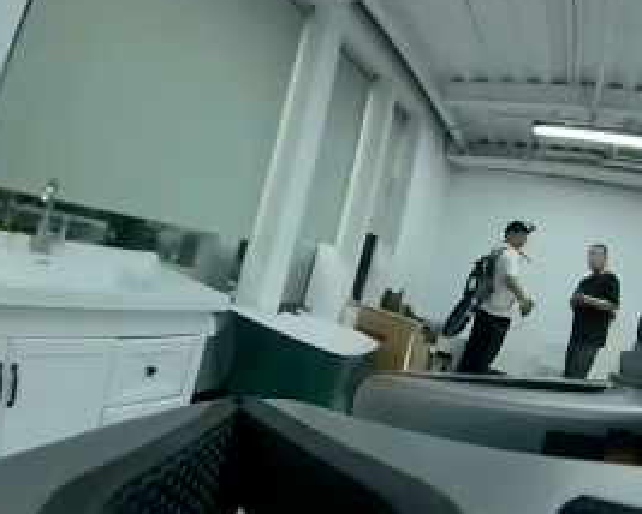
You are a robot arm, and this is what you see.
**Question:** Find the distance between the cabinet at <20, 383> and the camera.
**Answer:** Estimated at 27.0 inches.

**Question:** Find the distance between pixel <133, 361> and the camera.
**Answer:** Estimated at 38.1 inches.

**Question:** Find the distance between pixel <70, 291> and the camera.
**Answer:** Estimated at 28.6 inches.

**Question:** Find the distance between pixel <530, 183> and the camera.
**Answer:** Estimated at 170.0 inches.

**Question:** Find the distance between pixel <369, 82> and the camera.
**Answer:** Estimated at 123.9 inches.

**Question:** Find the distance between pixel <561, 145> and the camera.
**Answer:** Estimated at 159.0 inches.

